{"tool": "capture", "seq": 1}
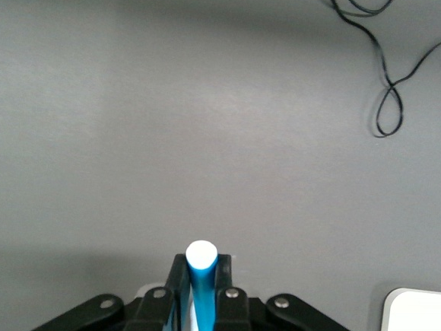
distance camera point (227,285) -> About 0.125 m.
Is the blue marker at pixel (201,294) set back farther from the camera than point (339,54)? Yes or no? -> No.
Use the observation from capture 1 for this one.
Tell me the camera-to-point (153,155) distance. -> About 0.390 m.
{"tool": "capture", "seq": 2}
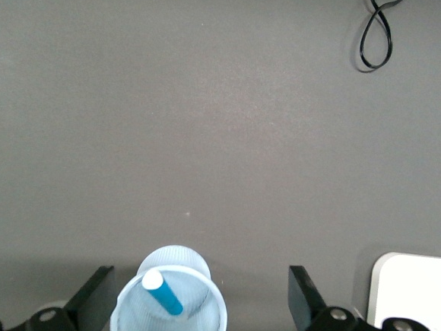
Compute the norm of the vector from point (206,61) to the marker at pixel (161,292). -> About 0.240 m.
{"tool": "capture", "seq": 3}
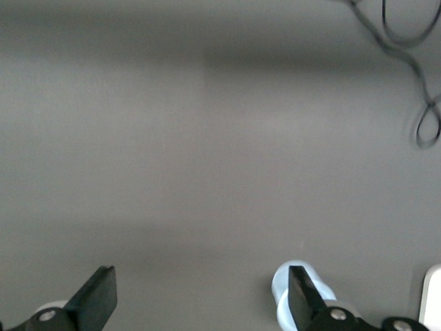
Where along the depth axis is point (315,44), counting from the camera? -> About 0.513 m.
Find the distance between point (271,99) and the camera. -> About 0.522 m.
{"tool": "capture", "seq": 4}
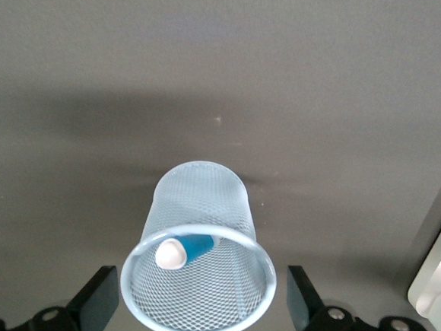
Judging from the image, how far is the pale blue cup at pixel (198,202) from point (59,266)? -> About 0.182 m.
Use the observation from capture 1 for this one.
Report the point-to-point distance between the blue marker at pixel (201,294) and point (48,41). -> About 0.388 m.
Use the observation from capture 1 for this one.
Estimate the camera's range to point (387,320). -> About 0.409 m.
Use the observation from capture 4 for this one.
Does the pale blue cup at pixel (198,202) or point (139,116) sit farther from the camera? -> Point (139,116).
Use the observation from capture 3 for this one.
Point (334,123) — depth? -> About 0.520 m.
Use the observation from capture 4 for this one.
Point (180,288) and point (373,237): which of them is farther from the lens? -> Point (373,237).
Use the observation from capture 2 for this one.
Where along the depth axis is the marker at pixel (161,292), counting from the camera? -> About 0.213 m.
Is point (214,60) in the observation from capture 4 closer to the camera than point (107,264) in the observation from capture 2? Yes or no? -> Yes.
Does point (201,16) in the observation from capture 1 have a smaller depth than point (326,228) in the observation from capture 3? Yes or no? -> Yes.
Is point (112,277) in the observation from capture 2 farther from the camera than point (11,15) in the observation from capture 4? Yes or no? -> No.
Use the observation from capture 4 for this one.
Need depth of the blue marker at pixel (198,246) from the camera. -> About 0.181 m.
